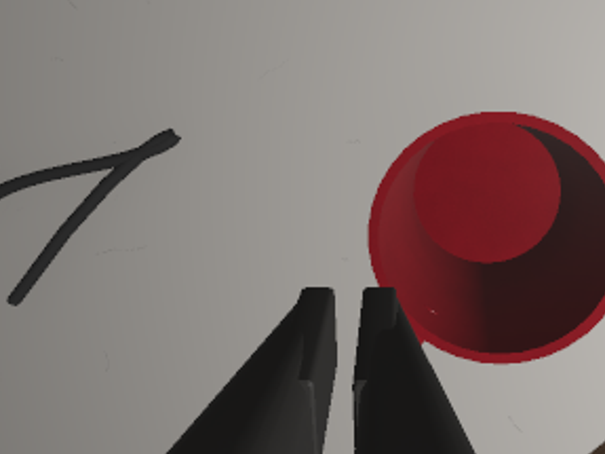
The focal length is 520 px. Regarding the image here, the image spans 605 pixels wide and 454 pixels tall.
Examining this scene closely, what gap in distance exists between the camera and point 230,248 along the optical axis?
27.0 centimetres

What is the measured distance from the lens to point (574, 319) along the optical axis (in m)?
0.138

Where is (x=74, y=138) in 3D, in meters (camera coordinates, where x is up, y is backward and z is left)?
(0.046, -0.285, 0.113)

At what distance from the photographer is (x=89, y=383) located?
0.313m

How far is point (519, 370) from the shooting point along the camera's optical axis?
23.7cm

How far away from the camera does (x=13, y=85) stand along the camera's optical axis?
28.9 centimetres

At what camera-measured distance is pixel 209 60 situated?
0.831ft

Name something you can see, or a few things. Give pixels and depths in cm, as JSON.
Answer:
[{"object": "mug", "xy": [500, 237], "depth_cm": 22.3}]

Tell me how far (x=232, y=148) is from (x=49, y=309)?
0.140 meters

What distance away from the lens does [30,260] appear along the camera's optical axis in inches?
12.15

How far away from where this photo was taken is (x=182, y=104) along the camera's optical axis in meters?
0.262

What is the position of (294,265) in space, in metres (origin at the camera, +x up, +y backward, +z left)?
(-0.018, -0.262, 0.003)
